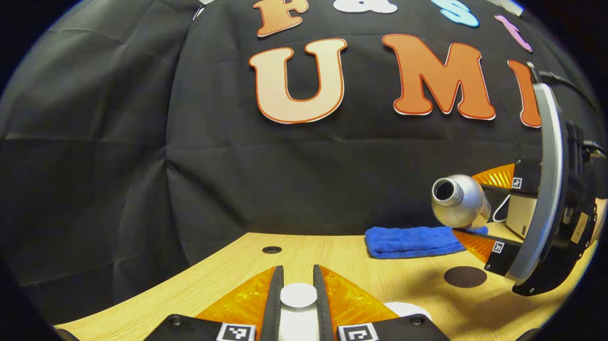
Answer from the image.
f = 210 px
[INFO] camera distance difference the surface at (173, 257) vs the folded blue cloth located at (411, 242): 14.1 cm.
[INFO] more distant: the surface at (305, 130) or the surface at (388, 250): The surface at (305, 130).
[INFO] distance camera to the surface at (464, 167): 47.0 cm.
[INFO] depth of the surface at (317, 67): 50.7 cm.
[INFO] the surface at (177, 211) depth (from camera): 58.9 cm.
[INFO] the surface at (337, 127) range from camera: 53.0 cm.
